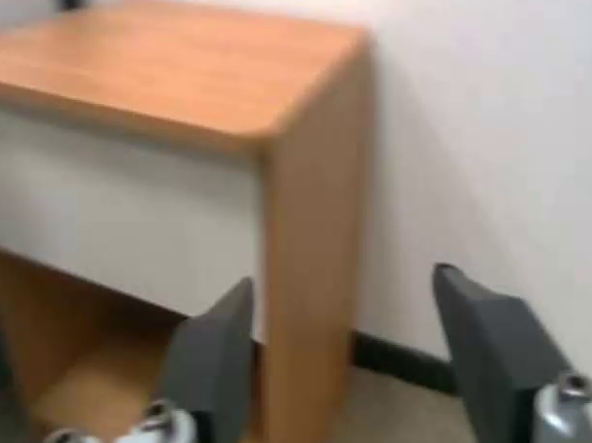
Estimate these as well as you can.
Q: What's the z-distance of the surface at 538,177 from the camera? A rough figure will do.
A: About 24 in.
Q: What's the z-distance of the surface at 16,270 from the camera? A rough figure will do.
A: About 24 in.
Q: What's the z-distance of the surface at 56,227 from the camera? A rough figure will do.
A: About 20 in.
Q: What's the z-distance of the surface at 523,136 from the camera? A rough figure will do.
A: About 24 in.
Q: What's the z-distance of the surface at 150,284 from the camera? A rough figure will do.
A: About 19 in.
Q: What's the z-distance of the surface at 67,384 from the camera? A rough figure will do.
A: About 27 in.
